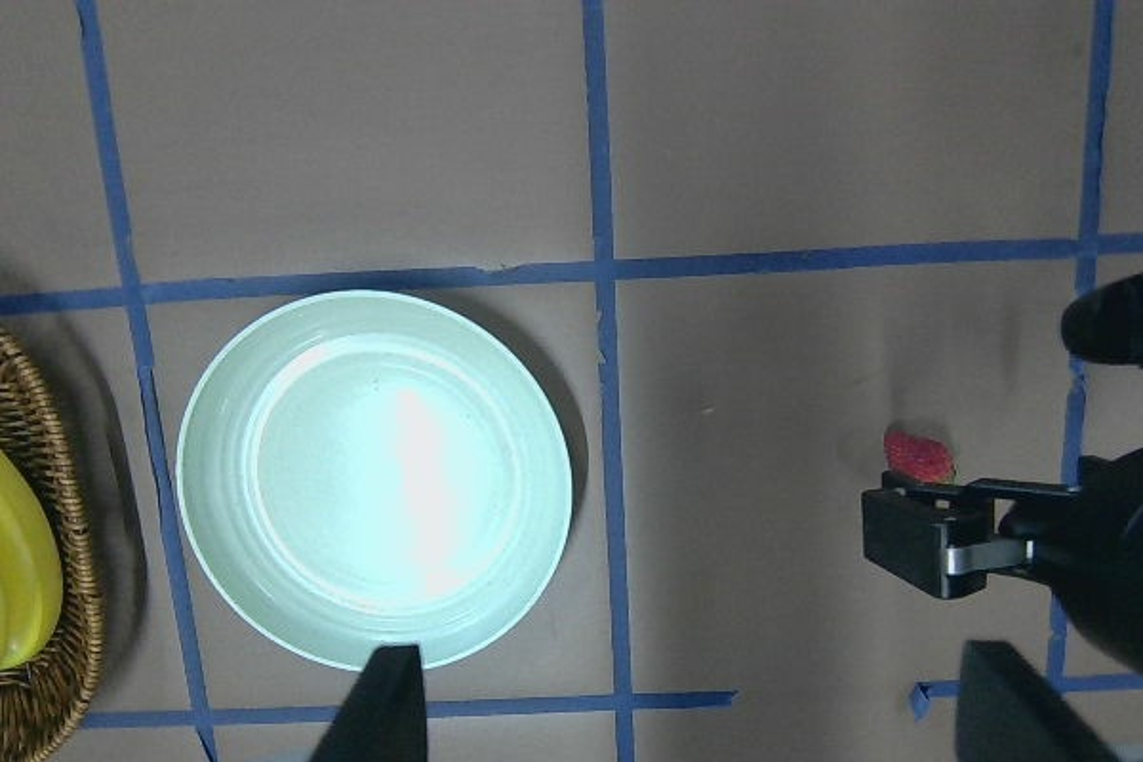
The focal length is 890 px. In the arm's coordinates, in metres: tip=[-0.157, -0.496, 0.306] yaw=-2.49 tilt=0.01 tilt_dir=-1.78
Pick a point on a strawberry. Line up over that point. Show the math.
Strawberry: pixel (911, 456)
Where the gripper would land: (655, 411)
Error right in the picture ≈ 0.126 m
Error up in the picture ≈ -0.022 m
Picture right, in the arm's axes = (cos(yaw), sin(yaw)) = (cos(-2.49), sin(-2.49)) = (-0.795, -0.606)
Picture up, in the arm's axes = (-sin(yaw), cos(yaw)) = (0.606, -0.795)
Move = error right × picture right + error up × picture up = 0.126 × (-0.795, -0.606) + (-0.022) × (0.606, -0.795) = (-0.114, -0.059) m
Goal = tip + move = (-0.157, -0.496) + (-0.114, -0.059) = (-0.271, -0.555) m
Distance to move = √((-0.114)² + (-0.059)²) = 0.128 m
Lined up to begin with (within 0.02 m)? 0.128 ≥ 0.02, so no
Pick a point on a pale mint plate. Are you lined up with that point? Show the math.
Pale mint plate: pixel (374, 467)
Where the gripper would land: (655, 411)
Error right in the picture ≈ -0.146 m
Error up in the picture ≈ -0.026 m
Picture right, in the arm's axes = (cos(yaw), sin(yaw)) = (cos(-2.49), sin(-2.49)) = (-0.795, -0.606)
Picture up, in the arm's axes = (-sin(yaw), cos(yaw)) = (0.606, -0.795)
Move = error right × picture right + error up × picture up = -0.146 × (-0.795, -0.606) + (-0.026) × (0.606, -0.795) = (0.100, 0.109) m
Goal = tip + move = (-0.157, -0.496) + (0.100, 0.109) = (-0.057, -0.387) m
Distance to move = √(0.100² + 0.109²) = 0.148 m
Lined up (within 0.02 m)? 0.148 ≥ 0.02, so no
